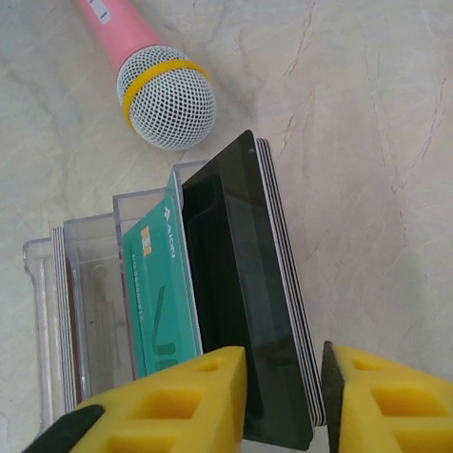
1. Give me the side offset to the teal card @ (x=162, y=282), measured from the fingertips. Reply in plain English.
Should be 0.044 meters to the left.
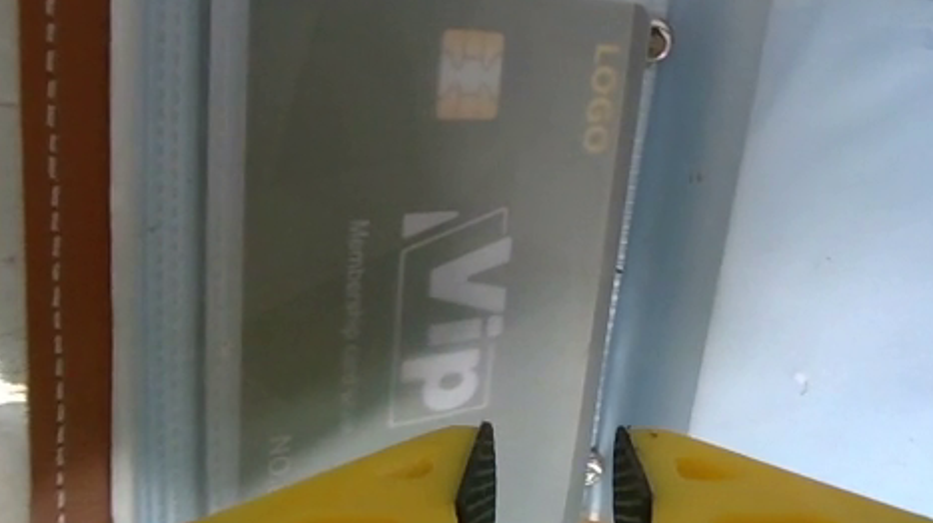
2. Give me the side offset to the open brown card holder @ (x=42, y=190), measured from the fingertips. Reply in plain English.
Should be 0.057 meters to the left.
